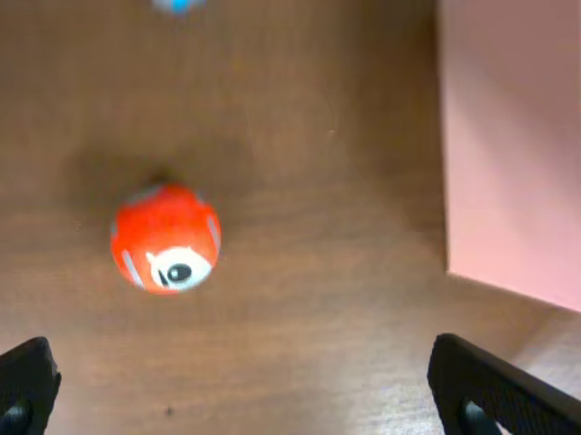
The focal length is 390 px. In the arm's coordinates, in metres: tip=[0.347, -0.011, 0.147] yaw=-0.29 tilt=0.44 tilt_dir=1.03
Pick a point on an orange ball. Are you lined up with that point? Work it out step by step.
Orange ball: at (166, 230)
Where the gripper would land: (217, 263)
Error right in the image: about -0.027 m
Error up in the image: about 0.025 m
Image right, in the arm's axes = (cos(yaw), sin(yaw)) = (cos(-0.29), sin(-0.29)) = (0.958, -0.286)
Image up, in the arm's axes = (-sin(yaw), cos(yaw)) = (0.286, 0.958)
Move = error right * image right + error up * image up = -0.027 * (0.958, -0.286) + 0.025 * (0.286, 0.958) = (-0.019, 0.032) m
Target = tip + move = (0.347, -0.011) + (-0.019, 0.032) = (0.328, 0.021) m
Distance to move = sqrt((-0.019)^2 + 0.032^2) = 0.037 m
Lined up (within 0.02 m)? 0.037 >= 0.02, so no
